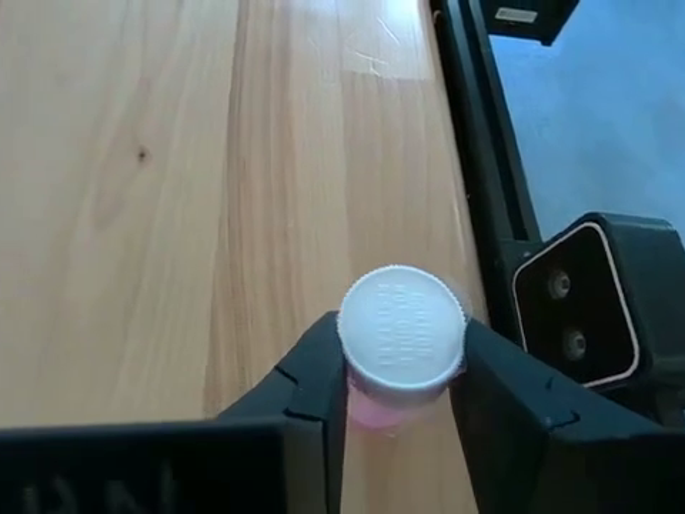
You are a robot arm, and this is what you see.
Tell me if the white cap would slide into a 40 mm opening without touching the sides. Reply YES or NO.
YES
